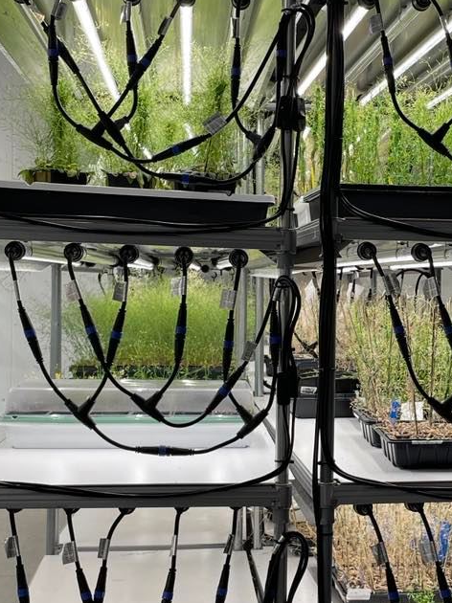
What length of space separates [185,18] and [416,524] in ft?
5.46

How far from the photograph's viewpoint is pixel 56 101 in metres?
2.32

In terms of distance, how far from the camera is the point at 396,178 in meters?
2.35

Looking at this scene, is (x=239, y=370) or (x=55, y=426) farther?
(x=55, y=426)

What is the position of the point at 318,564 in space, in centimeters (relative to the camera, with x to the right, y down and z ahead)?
(19, 52, 201)

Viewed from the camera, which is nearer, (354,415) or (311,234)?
(311,234)

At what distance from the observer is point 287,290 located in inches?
83.3

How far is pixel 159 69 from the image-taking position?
2625mm

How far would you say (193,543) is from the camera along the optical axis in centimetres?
366

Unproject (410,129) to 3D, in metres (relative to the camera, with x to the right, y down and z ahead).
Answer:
(0.44, -0.41, 2.37)

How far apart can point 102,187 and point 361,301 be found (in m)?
1.44

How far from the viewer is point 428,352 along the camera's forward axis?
2.83 meters

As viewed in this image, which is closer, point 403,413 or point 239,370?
point 239,370

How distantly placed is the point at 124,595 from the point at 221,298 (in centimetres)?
95

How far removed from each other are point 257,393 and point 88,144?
4.63ft

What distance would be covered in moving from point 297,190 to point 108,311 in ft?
2.38

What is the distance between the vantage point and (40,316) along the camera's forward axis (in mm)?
6159

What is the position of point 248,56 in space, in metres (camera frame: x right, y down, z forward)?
(0.06, -0.65, 2.70)

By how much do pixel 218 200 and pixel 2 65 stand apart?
5.34 metres

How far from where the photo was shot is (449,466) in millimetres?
2246

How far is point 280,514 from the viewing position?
2.16 m
